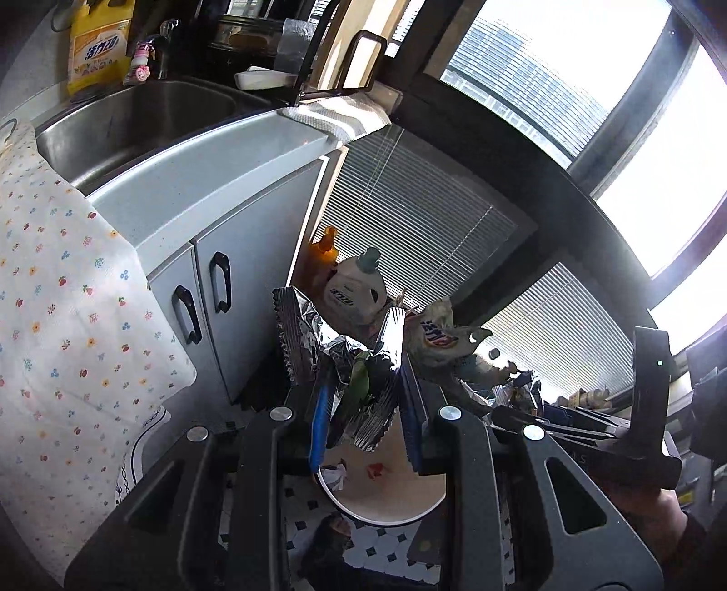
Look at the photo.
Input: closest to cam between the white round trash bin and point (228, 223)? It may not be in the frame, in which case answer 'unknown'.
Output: Of point (228, 223) and the white round trash bin, the one nearer the lens is point (228, 223).
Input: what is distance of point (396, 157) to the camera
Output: Point (396, 157) sits 22.5 in from the camera.
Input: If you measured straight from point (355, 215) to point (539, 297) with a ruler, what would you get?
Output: From point (355, 215) to point (539, 297) it is 21.1 in.
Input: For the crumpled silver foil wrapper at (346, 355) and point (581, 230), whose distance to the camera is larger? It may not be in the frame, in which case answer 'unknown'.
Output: As for the crumpled silver foil wrapper at (346, 355) and point (581, 230), the farther away is point (581, 230).
